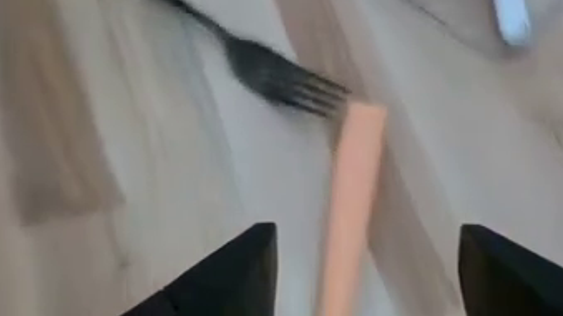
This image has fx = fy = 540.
Tell me the distance from the viewpoint to the orange handle located at <346, 213>.
23.4 centimetres
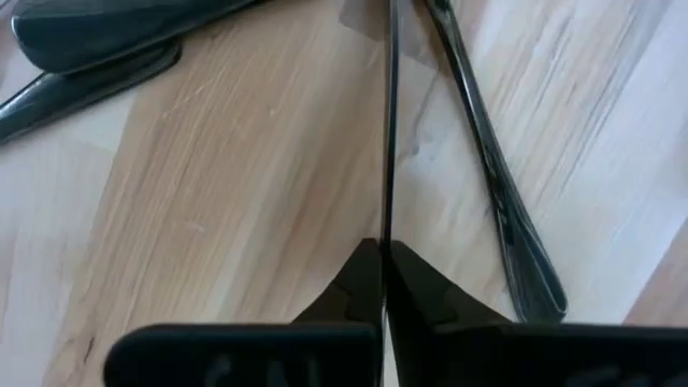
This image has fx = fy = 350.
Tell me the distance from the viewpoint to pixel <352, 268>.
8.3 centimetres
